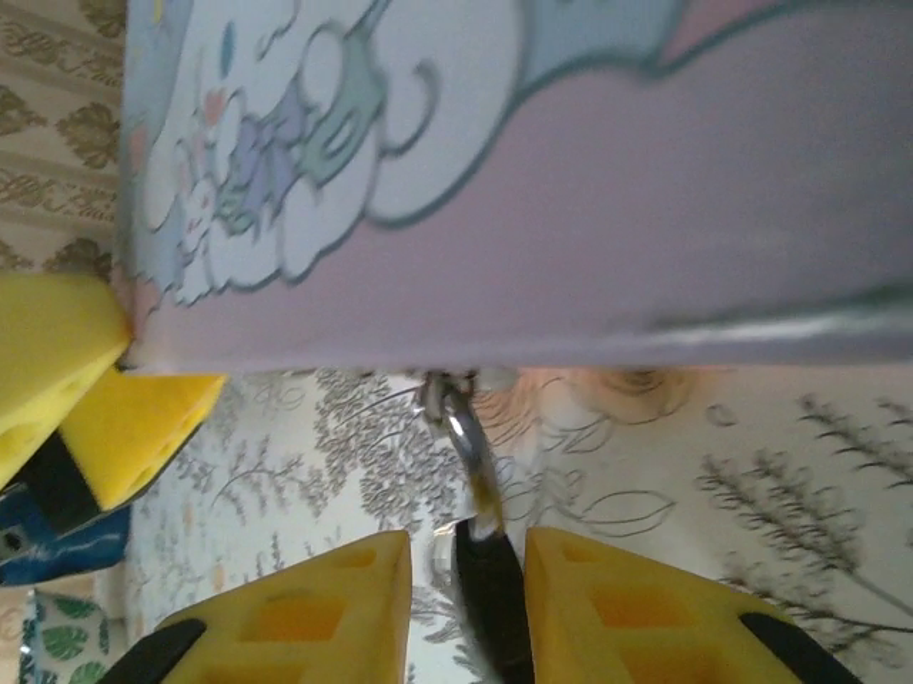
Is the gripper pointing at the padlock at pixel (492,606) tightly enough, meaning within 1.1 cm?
No
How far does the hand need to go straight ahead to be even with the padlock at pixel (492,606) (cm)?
1.1 cm in the pointing direction.
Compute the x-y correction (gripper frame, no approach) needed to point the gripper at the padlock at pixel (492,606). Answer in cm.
It's 0.6 cm right and 2.7 cm down in the gripper's frame.
